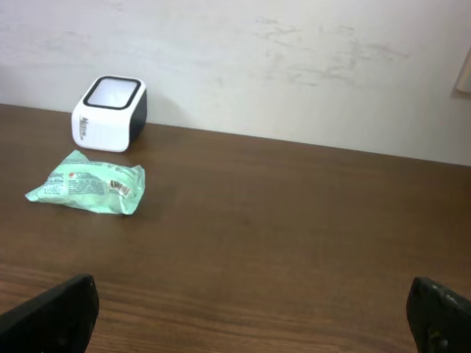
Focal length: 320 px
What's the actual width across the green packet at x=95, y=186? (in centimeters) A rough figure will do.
Approximately 5 centimeters.
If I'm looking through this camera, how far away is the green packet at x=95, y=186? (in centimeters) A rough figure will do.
The camera is 35 centimeters from the green packet at x=95, y=186.
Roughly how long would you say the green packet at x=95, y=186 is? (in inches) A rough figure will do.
It measures roughly 4 inches.
